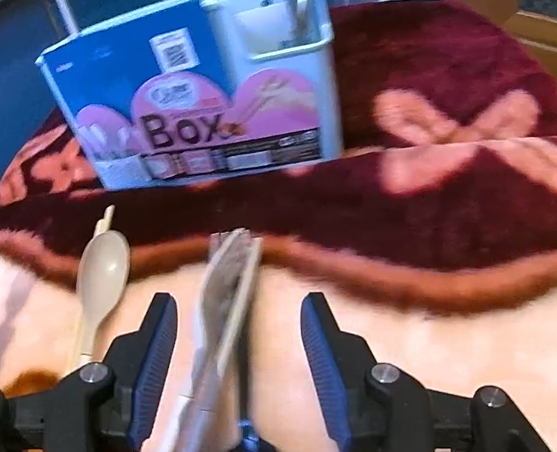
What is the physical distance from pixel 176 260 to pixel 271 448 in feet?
0.389

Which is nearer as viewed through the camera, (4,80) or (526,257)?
(526,257)

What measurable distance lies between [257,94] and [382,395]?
17.8 cm

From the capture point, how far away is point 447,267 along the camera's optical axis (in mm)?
167

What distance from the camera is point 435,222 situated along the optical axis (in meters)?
0.186

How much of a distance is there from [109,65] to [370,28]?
0.305 meters

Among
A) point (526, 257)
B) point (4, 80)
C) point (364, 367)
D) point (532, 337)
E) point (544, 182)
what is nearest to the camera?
point (364, 367)

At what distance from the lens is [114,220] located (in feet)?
0.788

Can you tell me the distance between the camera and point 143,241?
221 mm

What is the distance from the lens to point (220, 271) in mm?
169

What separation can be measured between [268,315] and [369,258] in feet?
0.186

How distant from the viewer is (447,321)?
150 mm

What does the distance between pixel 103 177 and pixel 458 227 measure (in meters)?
0.251

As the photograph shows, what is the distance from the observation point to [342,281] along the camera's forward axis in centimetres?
17.7

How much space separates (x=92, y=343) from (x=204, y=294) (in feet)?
0.236

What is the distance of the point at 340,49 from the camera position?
0.348m

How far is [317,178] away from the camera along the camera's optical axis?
22.8 cm

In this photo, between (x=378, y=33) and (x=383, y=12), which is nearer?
(x=378, y=33)

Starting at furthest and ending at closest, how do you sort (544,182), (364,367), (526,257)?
(544,182) > (526,257) > (364,367)

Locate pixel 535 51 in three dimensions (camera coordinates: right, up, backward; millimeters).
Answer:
(978, 617, -1044)

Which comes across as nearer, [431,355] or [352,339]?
[352,339]

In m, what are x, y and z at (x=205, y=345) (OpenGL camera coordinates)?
(-0.029, -0.050, -0.149)

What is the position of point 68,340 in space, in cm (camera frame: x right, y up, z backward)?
(-11.7, -6.7, -18.3)
